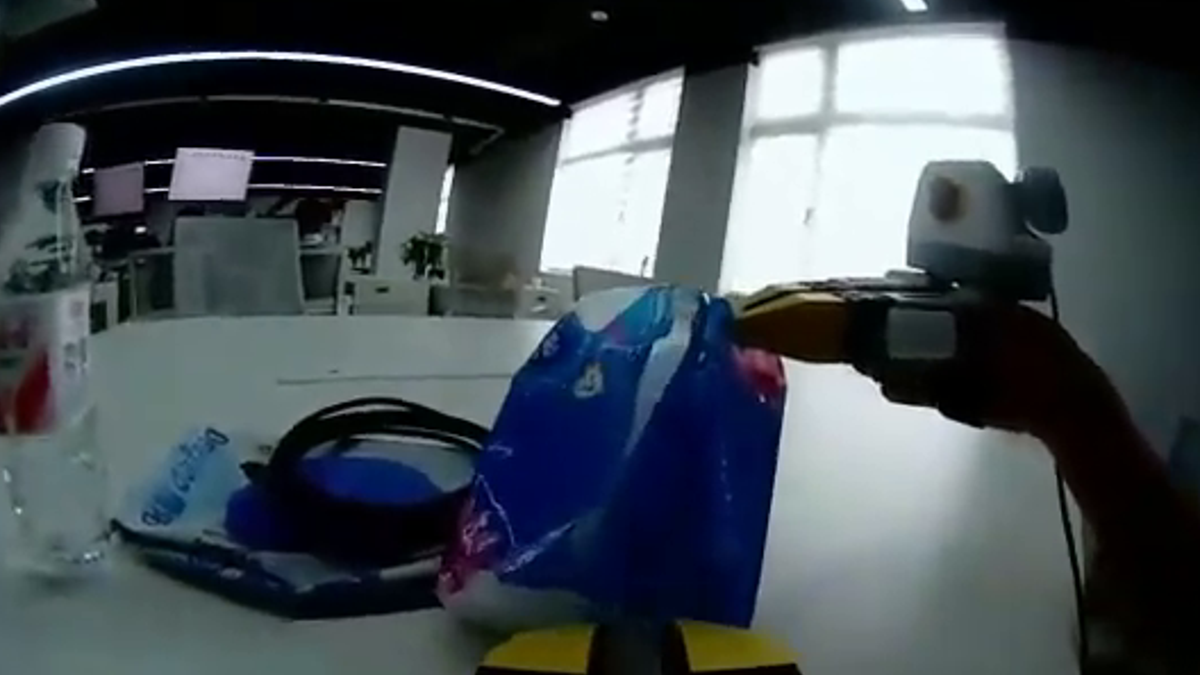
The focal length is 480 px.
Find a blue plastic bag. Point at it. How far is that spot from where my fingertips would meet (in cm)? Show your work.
Where the fingertips would meet: pixel (638, 582), depth ≈ 12.4 cm
Blue plastic bag: pixel (628, 462), depth ≈ 12.8 cm
Forward = object depth - fingertip depth = 12.8 - 12.4 = 0.4 cm
Right of the fingertips ≈ -0.3 cm
Down from the fingertips ≈ -3.3 cm
Straight-line distance = sqrt(forward^2 + right^2 + down^2) = sqrt(0.4^2 + (-0.3)^2 + (-3.3)^2) = 3.3 cm
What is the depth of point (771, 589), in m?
0.204
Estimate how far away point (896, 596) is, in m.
0.201
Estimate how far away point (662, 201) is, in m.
3.465
